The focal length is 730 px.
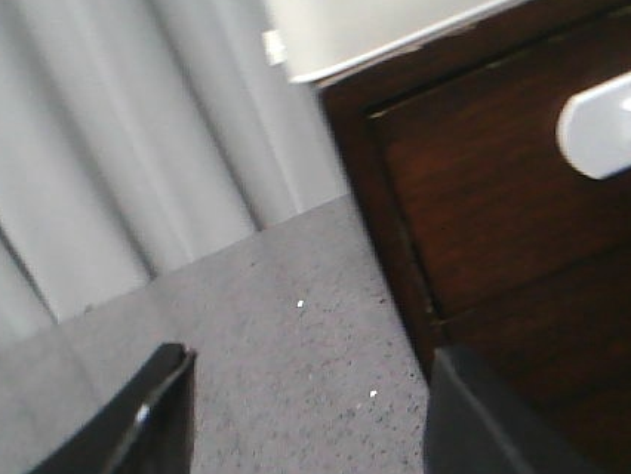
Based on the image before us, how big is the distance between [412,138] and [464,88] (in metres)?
0.02

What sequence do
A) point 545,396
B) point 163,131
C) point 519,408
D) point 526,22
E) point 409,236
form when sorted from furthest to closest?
point 163,131
point 545,396
point 409,236
point 526,22
point 519,408

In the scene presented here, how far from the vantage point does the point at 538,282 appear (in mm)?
254

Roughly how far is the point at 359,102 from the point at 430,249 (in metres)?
0.06

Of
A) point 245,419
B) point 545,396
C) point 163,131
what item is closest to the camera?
point 545,396

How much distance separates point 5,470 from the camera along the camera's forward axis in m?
0.57

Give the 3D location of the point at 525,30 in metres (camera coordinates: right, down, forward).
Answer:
(0.064, -0.063, 0.222)

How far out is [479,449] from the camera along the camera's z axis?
0.09m

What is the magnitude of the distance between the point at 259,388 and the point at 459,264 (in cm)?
29.0

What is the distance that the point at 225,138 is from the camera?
2.483 feet

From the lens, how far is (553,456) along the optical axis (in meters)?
0.08

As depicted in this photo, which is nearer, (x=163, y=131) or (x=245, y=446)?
(x=245, y=446)

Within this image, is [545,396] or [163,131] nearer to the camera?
[545,396]

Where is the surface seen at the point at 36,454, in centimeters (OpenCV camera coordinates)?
(-21.3, 16.5, 57.3)

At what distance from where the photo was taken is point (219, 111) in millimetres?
745

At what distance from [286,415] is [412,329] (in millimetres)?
233

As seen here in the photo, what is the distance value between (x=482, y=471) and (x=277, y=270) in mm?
592

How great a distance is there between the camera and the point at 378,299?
0.55m

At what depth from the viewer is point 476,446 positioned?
8.9cm

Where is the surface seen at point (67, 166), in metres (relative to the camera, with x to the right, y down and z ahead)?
(-0.253, -0.072, 0.741)

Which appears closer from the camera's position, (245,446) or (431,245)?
(431,245)

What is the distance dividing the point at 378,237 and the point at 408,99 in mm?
46

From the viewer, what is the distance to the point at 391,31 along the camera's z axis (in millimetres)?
219
